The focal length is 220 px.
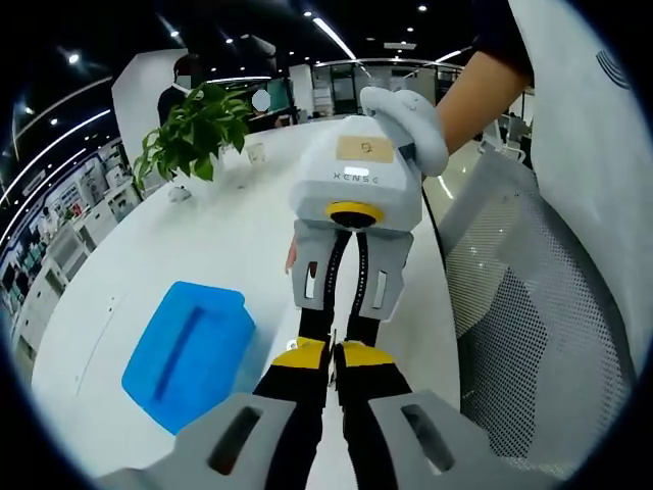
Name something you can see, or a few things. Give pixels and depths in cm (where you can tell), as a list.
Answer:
- potted plant [194,133]: 38.0 cm
- mesh office chair [531,337]
- container [188,352]: 20.2 cm

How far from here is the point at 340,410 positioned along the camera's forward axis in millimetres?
154

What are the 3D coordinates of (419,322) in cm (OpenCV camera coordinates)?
(9.8, 8.2, 21.3)

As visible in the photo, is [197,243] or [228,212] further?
[228,212]

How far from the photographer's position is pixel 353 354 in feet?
0.31

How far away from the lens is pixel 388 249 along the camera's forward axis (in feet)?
0.47

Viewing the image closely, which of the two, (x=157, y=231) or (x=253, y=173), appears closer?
(x=157, y=231)

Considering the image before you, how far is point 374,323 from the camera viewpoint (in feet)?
0.45

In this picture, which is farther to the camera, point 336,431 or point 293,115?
point 293,115

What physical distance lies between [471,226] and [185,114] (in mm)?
722

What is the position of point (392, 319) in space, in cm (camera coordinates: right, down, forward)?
(6.8, 7.9, 22.2)

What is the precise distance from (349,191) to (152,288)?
412 mm

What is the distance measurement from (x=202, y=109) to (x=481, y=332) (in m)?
0.77

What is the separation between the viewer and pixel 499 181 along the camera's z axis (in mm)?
211

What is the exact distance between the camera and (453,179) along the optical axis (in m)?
2.23

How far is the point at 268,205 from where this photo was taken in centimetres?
46.2

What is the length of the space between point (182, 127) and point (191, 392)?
556 millimetres

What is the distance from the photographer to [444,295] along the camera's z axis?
0.763ft
